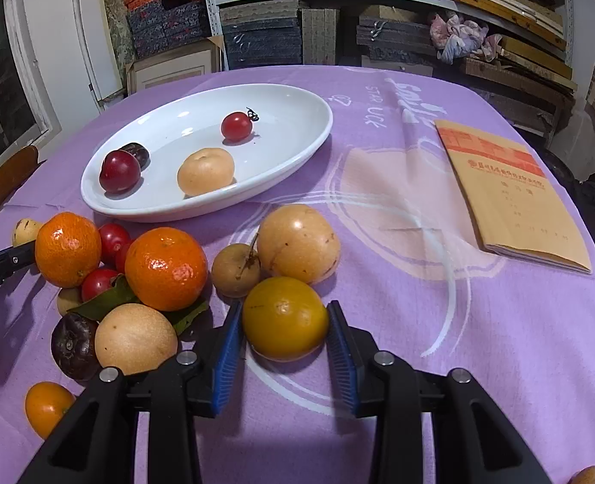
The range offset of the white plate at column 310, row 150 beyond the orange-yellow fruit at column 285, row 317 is 0.073 m.
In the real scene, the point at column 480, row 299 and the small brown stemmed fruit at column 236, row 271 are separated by 0.144 m, point to point.
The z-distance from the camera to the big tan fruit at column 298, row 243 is 0.119 m.
